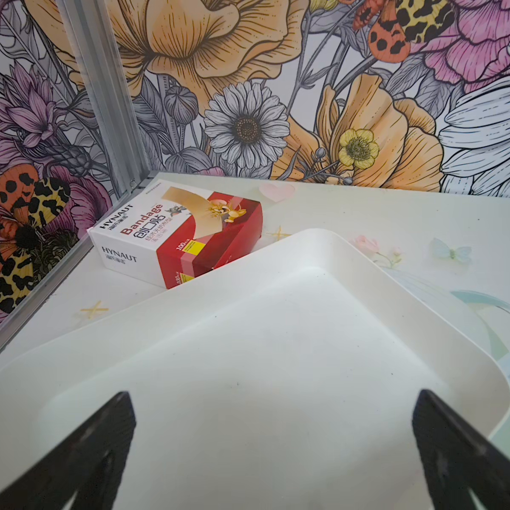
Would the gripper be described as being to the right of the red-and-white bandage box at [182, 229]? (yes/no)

Yes.

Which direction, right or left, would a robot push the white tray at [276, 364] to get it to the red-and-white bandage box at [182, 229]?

Left.

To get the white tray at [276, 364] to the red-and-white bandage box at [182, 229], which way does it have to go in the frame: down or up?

Up.

